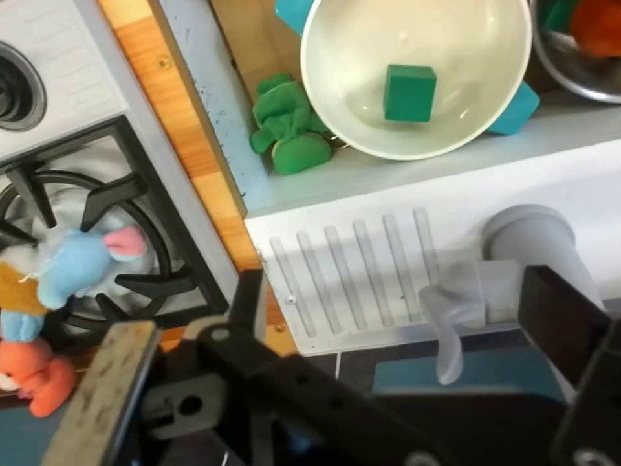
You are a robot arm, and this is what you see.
Q1. How far do you reckon the metal pot at pixel (609, 97) is from point (187, 17)?
A1. Around 24.5 centimetres.

Q2. How far is the stove at pixel (66, 72) away from the cream pot at pixel (350, 45)?
A2. Around 16.9 centimetres.

Q3. Depth to the green block at pixel (410, 94), please.
A3. Around 30.3 centimetres.

